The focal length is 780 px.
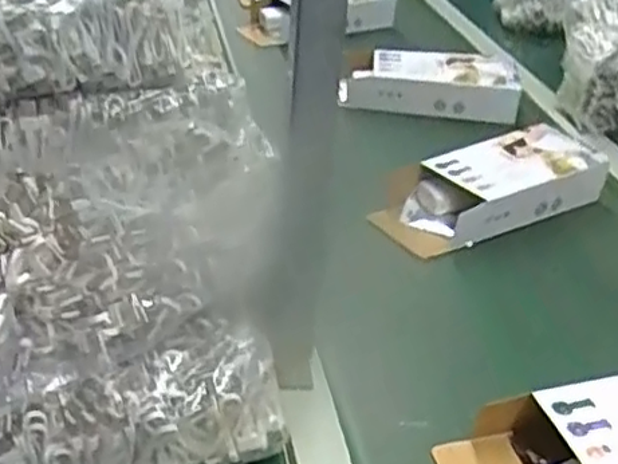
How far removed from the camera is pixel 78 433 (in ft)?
1.473

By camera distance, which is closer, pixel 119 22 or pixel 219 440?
pixel 219 440

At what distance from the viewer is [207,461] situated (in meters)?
0.502

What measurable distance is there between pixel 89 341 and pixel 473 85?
0.691m

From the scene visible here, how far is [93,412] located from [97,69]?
25.3 cm

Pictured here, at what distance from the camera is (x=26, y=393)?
447mm

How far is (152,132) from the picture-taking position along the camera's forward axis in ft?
1.847

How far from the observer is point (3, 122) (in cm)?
56.0

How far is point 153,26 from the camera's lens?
573 mm

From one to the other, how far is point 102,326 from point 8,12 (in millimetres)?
226

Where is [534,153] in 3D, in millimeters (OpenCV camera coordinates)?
(238, -83, 841)

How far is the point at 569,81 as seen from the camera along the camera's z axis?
0.989 m

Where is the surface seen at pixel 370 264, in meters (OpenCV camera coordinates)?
(0.061, 0.032, 0.775)

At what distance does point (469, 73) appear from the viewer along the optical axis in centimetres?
103.2

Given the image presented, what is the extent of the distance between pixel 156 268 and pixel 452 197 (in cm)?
41.7

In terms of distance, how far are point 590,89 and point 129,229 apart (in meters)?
0.677

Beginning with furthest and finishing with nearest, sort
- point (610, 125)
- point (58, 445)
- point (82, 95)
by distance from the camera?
point (610, 125)
point (82, 95)
point (58, 445)

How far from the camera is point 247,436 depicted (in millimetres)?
498

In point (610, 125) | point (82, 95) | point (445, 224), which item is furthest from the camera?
point (610, 125)

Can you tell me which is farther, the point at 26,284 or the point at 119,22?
the point at 119,22

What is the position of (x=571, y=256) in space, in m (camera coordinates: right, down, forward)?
(0.270, 0.025, 0.816)

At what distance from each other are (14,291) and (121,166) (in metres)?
0.120

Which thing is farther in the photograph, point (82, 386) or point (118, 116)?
point (118, 116)
